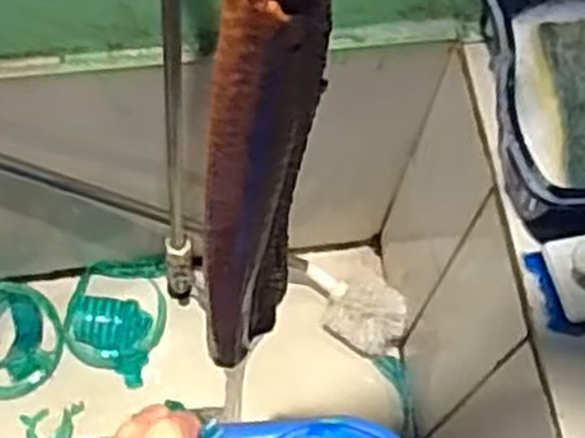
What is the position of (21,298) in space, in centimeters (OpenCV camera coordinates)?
(-30.1, 8.8, 99.1)

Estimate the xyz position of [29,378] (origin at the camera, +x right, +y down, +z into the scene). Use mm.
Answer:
(-284, 172, 959)

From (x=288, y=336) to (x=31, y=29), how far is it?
18.10 inches

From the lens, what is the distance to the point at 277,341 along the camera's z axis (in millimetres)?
1013

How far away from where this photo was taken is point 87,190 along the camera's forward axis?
2.735ft

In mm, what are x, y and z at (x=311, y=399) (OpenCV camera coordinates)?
(21, 201, 1004)

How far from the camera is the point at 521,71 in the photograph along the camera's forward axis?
0.706 m

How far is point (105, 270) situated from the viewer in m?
1.017

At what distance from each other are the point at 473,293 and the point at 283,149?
613 mm

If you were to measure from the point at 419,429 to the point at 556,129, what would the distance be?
42.1cm

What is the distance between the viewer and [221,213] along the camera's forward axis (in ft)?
1.514

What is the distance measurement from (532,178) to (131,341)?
0.523 metres

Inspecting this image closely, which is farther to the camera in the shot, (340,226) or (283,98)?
(340,226)

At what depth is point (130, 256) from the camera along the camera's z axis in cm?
102.7

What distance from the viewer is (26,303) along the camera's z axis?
39.01 inches

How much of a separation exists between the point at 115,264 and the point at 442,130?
1.289 feet

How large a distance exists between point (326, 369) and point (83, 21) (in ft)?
1.594

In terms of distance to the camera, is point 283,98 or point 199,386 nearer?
point 283,98

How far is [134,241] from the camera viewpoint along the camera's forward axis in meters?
1.036

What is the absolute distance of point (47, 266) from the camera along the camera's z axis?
105.4 centimetres
